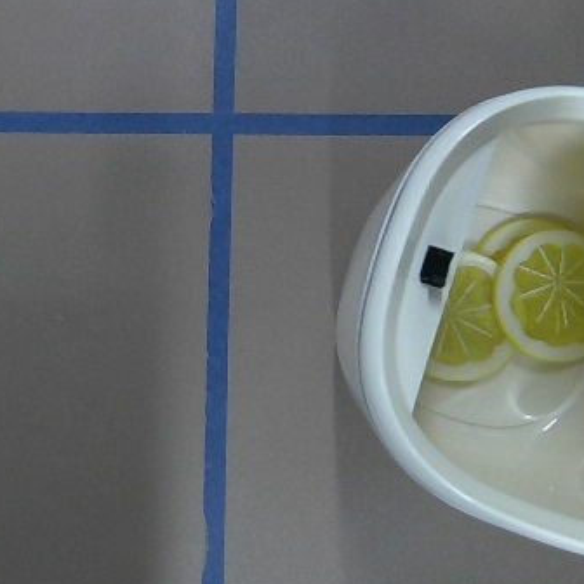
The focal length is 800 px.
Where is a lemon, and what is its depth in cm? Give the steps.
Position in the image: (557, 287)
Endpoints: (557, 230), (557, 362)
Span in pixels = 362 - 230 = 132 px
Real span ≈ 5.9 cm
Distance = focal length · real span / span in pixels = 800 · 5.9 / 132 = 35.8 cm
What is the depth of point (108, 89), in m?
0.39
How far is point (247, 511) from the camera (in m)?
0.37
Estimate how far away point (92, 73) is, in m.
0.39
